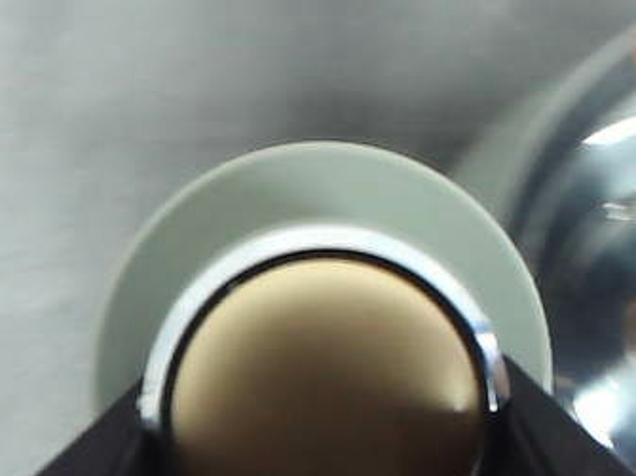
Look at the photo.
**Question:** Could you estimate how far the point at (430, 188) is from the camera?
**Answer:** Around 12.7 cm.

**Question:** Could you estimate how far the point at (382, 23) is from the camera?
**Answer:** Around 41.4 cm.

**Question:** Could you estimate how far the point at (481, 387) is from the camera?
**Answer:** Around 10.4 cm.

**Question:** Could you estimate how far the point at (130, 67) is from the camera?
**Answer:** Around 40.7 cm.

